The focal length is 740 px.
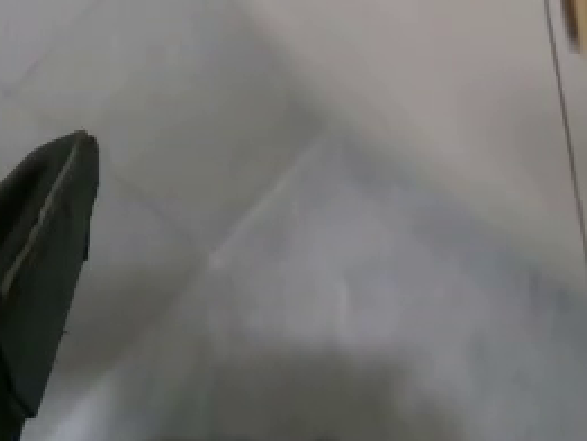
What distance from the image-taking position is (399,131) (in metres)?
0.696

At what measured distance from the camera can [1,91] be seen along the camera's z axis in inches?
25.72

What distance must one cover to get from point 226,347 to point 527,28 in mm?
661

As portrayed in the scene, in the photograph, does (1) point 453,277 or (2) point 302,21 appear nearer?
(2) point 302,21

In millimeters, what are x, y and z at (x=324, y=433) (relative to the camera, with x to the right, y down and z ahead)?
(35, 234, 839)

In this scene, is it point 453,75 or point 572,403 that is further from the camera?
point 572,403

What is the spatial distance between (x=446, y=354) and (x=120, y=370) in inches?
17.24

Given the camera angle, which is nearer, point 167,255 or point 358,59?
point 358,59

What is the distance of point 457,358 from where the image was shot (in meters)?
0.802

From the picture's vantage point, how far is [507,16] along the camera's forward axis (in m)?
0.363

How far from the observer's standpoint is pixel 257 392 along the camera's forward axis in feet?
2.922

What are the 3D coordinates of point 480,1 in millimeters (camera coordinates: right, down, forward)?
(95, -112, 368)

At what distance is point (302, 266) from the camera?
0.928 metres

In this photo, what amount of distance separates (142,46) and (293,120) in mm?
253

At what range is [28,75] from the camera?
0.662 metres

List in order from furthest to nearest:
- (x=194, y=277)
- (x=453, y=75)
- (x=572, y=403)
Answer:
(x=194, y=277) → (x=572, y=403) → (x=453, y=75)

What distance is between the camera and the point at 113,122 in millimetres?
753

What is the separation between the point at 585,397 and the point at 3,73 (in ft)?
2.052

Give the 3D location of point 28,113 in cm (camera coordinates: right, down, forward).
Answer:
(-24.3, -9.9, 68.5)

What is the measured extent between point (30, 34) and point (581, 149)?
0.466 meters

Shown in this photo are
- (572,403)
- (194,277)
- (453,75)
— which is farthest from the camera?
(194,277)

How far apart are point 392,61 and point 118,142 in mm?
346

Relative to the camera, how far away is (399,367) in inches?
32.54
